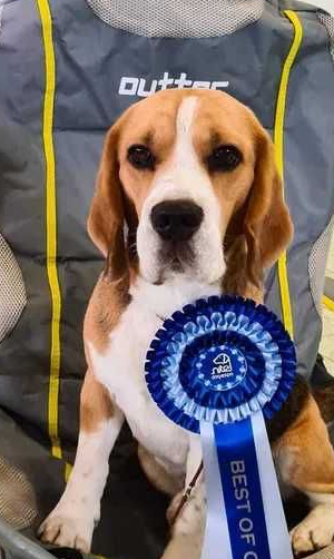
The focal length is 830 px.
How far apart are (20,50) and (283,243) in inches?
16.1

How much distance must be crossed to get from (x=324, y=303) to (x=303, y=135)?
247mm

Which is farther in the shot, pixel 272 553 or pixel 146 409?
pixel 146 409

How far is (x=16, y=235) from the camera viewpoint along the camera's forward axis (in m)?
1.09

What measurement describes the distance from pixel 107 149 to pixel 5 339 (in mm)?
292

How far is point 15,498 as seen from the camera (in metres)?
0.95

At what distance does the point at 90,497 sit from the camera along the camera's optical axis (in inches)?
39.0

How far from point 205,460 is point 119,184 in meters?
0.33

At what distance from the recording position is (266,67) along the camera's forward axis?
1.11 metres

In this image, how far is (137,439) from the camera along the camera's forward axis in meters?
1.03

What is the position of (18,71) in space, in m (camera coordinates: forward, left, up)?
(1.06, 0.19, 0.26)

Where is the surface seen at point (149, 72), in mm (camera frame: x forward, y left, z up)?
(1071, 22, 263)

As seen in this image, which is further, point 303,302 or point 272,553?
point 303,302

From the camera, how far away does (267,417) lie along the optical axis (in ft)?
2.91

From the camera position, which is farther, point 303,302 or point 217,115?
point 303,302

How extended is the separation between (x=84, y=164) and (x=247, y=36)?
10.8 inches

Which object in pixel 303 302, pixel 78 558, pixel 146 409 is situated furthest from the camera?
pixel 303 302

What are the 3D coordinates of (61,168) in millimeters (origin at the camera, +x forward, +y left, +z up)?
(1085, 136, 143)

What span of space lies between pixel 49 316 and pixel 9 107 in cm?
28

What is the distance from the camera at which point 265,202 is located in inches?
38.7

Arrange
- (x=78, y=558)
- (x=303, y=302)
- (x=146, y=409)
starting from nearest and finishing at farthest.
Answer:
(x=78, y=558) → (x=146, y=409) → (x=303, y=302)

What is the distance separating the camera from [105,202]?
99 centimetres

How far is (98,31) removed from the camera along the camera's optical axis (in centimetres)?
107
